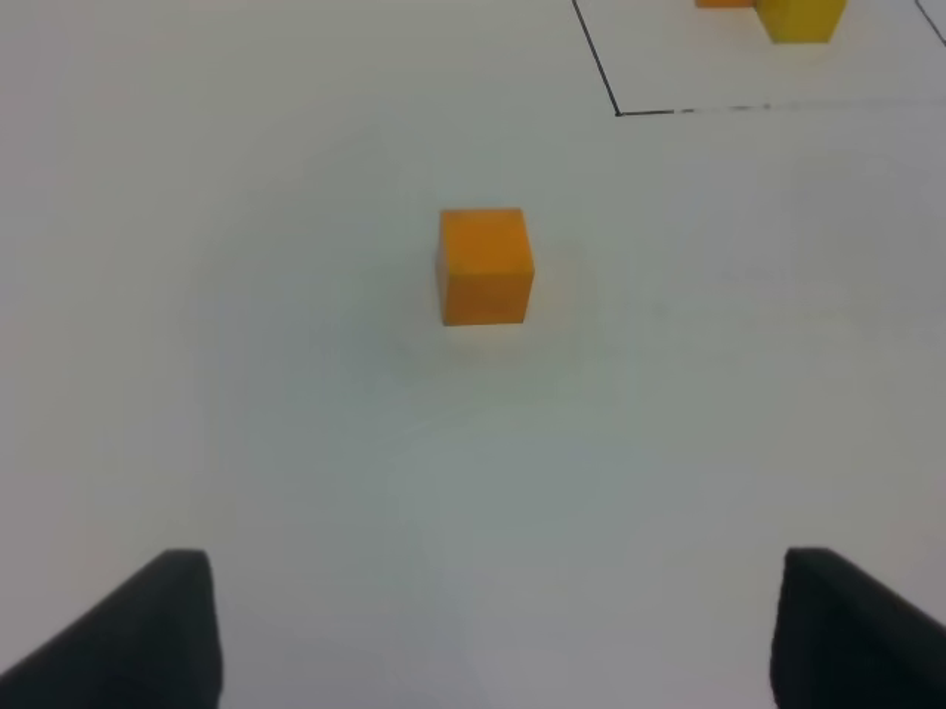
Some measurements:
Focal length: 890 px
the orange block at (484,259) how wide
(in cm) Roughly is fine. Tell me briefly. The real-world width of the orange block at (484,259) is close to 4 centimeters.
